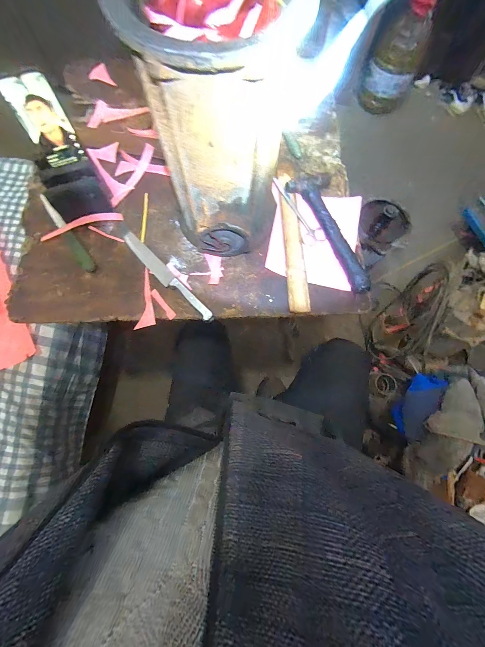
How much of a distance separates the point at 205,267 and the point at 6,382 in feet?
1.992

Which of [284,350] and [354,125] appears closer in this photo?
[284,350]

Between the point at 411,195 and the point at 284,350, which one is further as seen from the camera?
the point at 411,195

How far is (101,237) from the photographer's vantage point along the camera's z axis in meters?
0.551

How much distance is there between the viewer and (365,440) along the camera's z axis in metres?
0.778

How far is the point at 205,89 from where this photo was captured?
0.870ft

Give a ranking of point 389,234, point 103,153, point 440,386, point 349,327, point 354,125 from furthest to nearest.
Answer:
1. point 354,125
2. point 349,327
3. point 389,234
4. point 440,386
5. point 103,153

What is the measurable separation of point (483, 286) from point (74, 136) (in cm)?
108.2

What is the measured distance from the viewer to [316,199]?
566 millimetres

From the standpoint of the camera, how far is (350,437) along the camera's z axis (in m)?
0.572

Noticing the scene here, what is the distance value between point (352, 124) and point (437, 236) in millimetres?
852

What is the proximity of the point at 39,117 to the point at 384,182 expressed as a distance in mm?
1574

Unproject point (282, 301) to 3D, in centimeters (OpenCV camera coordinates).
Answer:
(8.0, -4.5, 52.4)

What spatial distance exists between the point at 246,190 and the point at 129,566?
45.7 centimetres

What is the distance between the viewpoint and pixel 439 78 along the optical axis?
155.7 cm

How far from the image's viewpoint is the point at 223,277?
54.0 cm

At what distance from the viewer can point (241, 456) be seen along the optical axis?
17.1cm

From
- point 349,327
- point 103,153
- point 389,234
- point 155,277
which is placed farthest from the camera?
point 349,327

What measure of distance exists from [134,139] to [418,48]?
1579 millimetres

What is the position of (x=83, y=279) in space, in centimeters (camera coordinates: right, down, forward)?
(-32.6, -9.1, 53.5)

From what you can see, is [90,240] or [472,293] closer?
[90,240]

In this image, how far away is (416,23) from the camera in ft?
3.946

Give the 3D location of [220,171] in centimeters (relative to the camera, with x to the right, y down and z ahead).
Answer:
(-3.1, -21.3, 36.5)
